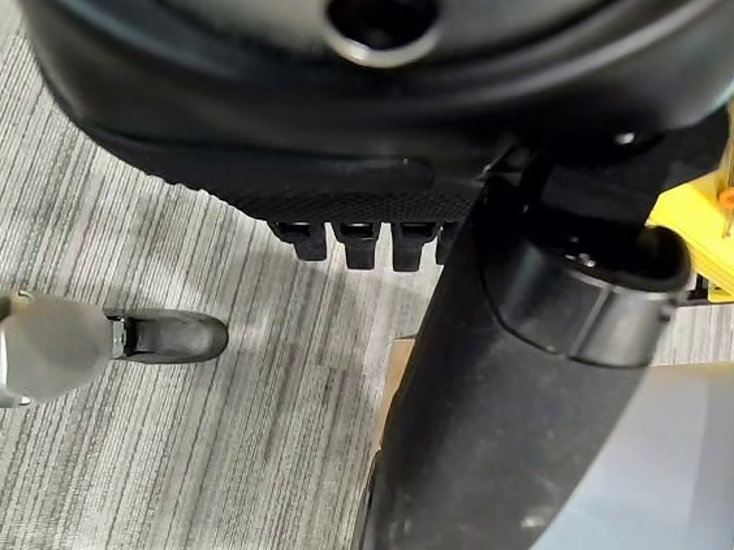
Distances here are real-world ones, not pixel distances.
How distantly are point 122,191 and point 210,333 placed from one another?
206 millimetres

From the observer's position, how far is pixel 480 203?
61 millimetres

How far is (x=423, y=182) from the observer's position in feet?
0.219

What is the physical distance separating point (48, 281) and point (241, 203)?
20.70 inches

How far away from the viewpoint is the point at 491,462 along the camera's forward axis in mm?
62

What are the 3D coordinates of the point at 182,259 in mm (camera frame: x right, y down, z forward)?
(-237, -19, 530)

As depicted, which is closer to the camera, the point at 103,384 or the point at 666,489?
the point at 666,489

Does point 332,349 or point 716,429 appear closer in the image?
point 716,429

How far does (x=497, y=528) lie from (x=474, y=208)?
0.186 feet

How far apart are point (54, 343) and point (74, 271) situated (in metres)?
0.270

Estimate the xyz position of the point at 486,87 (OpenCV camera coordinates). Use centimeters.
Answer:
(1.4, -2.2, 4.8)

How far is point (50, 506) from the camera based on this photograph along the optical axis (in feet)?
1.517

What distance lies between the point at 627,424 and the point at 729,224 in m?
0.613

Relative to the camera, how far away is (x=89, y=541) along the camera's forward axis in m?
0.470

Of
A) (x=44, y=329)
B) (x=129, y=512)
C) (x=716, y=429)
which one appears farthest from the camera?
(x=129, y=512)

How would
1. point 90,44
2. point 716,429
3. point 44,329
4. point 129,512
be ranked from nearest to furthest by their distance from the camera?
point 90,44
point 716,429
point 44,329
point 129,512

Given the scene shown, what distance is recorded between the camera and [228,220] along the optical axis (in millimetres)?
552

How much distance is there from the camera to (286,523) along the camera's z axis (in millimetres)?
531

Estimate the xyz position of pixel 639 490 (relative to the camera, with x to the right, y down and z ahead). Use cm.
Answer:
(16.2, 12.9, 21.8)

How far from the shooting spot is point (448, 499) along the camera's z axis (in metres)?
0.066

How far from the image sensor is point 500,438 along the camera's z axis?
0.060m

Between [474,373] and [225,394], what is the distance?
0.532m
